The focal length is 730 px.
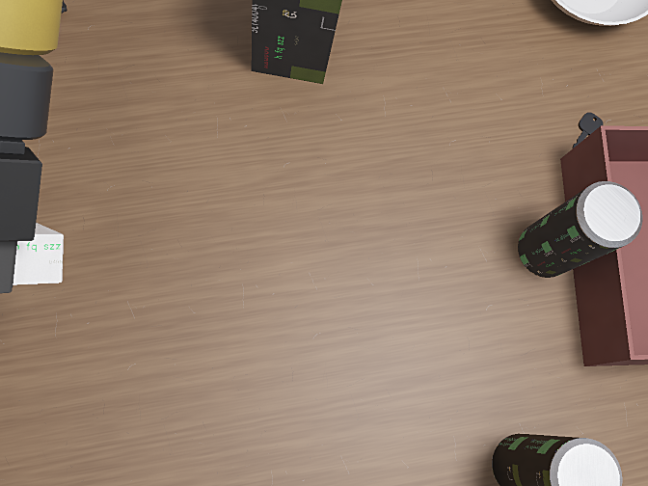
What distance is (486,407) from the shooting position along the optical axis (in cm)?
65.0

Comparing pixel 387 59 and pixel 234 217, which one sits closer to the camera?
pixel 234 217

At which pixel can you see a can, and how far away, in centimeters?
(580,229), 56.0 centimeters

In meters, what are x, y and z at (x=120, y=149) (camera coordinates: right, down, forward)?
(-0.187, -0.085, 0.670)

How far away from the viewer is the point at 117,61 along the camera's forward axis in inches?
27.13

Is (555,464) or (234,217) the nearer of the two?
(555,464)

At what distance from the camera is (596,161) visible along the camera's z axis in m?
0.640

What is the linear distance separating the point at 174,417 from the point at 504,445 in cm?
28.2

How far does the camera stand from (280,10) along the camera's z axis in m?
0.588

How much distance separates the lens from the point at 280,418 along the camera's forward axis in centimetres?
63.0

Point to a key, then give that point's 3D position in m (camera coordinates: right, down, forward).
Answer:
(588, 125), at (0.260, -0.115, 0.720)

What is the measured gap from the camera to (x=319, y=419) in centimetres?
63.3

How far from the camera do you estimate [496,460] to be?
626 millimetres

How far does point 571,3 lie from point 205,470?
22.69 inches

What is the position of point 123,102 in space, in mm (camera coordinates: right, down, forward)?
(-186, -130, 680)

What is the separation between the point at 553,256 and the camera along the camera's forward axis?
62.1 centimetres

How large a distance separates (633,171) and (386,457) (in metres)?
0.365

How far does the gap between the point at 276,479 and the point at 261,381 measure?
8.3cm
